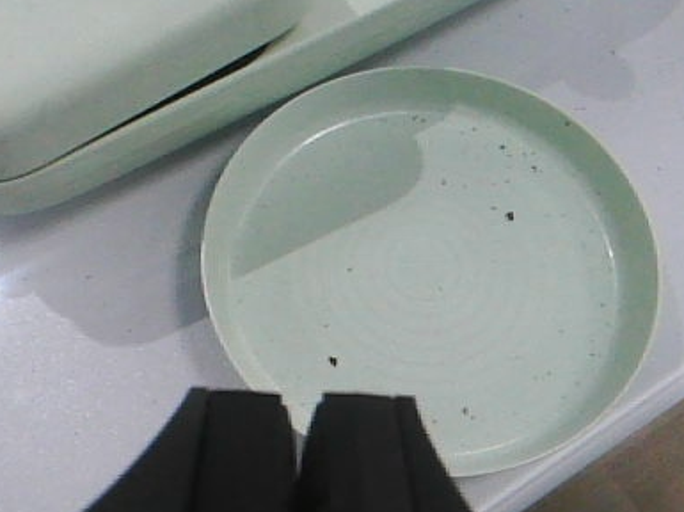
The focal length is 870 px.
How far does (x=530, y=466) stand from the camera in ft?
1.127

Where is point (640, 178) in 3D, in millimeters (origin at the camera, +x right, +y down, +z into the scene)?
(135, -35, 406)

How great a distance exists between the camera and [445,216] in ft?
1.280

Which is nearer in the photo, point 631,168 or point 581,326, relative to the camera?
point 581,326

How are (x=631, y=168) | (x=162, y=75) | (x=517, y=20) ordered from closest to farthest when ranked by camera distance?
1. (x=162, y=75)
2. (x=631, y=168)
3. (x=517, y=20)

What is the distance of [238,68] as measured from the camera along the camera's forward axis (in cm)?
34.7

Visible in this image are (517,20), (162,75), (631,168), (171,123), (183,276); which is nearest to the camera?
(162,75)

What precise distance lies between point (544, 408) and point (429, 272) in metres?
0.073

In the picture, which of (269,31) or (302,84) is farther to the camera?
(302,84)

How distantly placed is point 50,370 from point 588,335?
0.221 meters

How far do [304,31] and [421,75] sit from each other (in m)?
0.069

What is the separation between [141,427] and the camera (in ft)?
1.128

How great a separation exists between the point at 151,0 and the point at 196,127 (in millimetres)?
63

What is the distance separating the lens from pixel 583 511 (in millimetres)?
1069

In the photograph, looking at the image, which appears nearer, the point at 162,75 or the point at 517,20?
the point at 162,75

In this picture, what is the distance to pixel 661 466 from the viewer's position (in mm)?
1097

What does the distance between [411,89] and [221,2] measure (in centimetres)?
12.0

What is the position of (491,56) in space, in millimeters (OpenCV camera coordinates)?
(73, -98, 433)

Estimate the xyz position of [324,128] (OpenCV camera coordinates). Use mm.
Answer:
(-8, -58, 401)

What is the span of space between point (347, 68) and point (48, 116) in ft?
0.512

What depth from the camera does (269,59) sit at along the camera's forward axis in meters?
0.351

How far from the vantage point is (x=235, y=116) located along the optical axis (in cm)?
37.3

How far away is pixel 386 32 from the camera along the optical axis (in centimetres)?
38.4
